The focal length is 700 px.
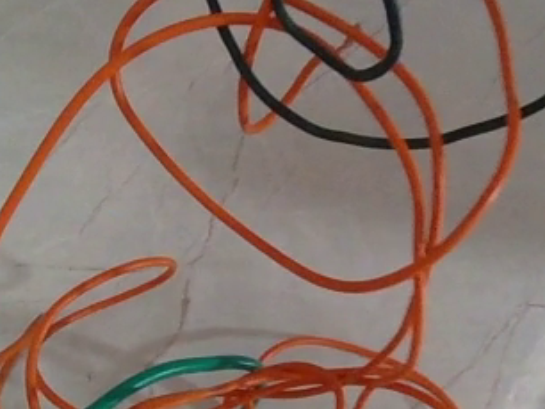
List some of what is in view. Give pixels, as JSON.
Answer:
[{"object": "green cable", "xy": [150, 379]}, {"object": "black cable", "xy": [360, 141]}, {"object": "orange cable", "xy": [319, 376]}]

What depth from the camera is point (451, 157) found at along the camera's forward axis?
0.184m

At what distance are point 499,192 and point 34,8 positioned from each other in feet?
0.409

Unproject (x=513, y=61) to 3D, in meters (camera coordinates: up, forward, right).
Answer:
(0.038, 0.189, 0.064)

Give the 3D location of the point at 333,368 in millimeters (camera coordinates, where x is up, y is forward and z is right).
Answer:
(-41, 172, 15)

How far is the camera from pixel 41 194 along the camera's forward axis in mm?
172

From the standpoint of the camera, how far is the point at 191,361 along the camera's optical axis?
0.167 meters

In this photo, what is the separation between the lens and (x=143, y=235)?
0.173 metres

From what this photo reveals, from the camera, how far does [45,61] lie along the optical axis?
0.176 m

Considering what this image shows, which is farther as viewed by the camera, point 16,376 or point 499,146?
point 499,146

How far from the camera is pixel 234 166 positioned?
17.8 cm

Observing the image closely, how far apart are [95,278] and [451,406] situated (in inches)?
3.71

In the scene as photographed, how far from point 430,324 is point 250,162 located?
6.2 centimetres

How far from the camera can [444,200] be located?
0.597 feet

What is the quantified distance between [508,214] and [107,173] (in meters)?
0.103

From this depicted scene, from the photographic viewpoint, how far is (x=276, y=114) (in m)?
0.181
